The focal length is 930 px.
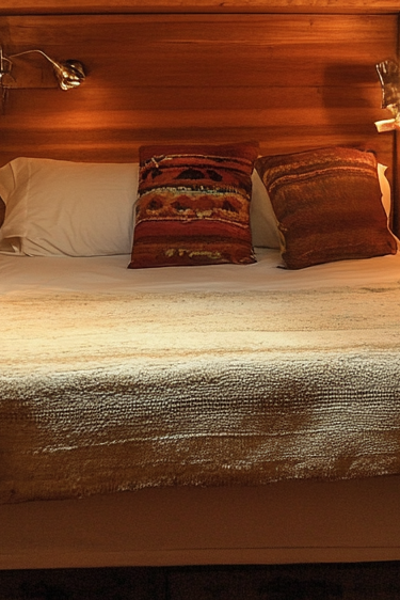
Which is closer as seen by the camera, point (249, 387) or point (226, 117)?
point (249, 387)

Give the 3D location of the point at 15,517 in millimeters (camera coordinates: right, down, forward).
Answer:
(-435, 510, 2221)

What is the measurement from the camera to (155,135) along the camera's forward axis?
4.00 m

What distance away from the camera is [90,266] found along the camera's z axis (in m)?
3.38

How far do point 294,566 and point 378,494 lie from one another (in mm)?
300

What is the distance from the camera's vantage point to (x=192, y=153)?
11.9ft

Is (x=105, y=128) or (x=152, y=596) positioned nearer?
(x=152, y=596)

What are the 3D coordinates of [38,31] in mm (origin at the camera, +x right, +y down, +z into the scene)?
(-684, -1142, 3905)

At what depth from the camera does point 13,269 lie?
333 centimetres

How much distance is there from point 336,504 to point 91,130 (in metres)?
2.27

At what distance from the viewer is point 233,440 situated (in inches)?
84.4

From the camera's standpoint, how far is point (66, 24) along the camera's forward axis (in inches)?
154

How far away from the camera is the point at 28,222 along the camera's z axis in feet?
12.0

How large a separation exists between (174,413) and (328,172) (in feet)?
5.34

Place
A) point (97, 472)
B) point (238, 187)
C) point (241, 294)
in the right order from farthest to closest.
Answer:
1. point (238, 187)
2. point (241, 294)
3. point (97, 472)

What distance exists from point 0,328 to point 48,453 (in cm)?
49

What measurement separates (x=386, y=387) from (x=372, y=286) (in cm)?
81

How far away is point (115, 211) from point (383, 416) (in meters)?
1.77

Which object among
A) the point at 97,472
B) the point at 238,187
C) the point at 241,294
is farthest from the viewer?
the point at 238,187

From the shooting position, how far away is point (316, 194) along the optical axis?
11.2 feet

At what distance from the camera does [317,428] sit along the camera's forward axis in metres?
2.15

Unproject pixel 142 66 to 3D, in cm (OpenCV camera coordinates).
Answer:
(-25, -100, 394)

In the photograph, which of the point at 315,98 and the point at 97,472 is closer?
the point at 97,472
